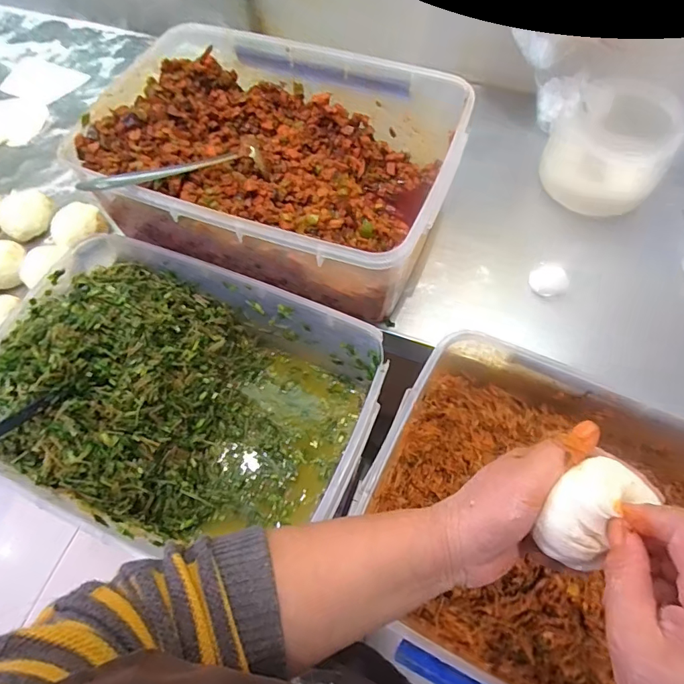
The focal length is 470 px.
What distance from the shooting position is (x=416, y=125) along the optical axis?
0.629m

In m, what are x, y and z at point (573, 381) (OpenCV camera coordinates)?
(0.243, 0.042, 0.493)

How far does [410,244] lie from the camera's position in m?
0.456

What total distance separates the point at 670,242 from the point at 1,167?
3.320 feet

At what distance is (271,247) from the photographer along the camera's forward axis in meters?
0.502

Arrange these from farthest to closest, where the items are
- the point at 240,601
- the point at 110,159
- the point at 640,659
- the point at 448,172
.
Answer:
the point at 110,159
the point at 448,172
the point at 240,601
the point at 640,659

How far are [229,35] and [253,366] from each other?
458mm

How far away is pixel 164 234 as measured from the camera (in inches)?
23.09

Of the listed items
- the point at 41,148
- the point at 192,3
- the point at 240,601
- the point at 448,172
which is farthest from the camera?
the point at 192,3

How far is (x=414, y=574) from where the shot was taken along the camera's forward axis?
0.924 ft

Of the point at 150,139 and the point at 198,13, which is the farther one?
the point at 198,13

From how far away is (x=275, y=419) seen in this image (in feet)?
2.003

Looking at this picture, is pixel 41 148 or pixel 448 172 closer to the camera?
pixel 448 172

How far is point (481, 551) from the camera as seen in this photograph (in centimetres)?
27.7

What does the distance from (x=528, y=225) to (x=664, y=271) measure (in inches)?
7.04

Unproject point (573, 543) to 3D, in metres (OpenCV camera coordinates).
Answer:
(0.131, 0.114, 0.267)

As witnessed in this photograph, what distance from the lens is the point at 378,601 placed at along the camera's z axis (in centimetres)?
28.1

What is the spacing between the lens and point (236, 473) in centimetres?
57.3

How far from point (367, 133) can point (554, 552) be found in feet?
1.892

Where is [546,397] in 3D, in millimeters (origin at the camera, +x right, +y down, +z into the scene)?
(228, 62, 525)

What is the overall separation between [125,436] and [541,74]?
75.5 centimetres

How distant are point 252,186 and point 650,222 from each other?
53.0 centimetres

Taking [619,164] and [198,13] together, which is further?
[198,13]
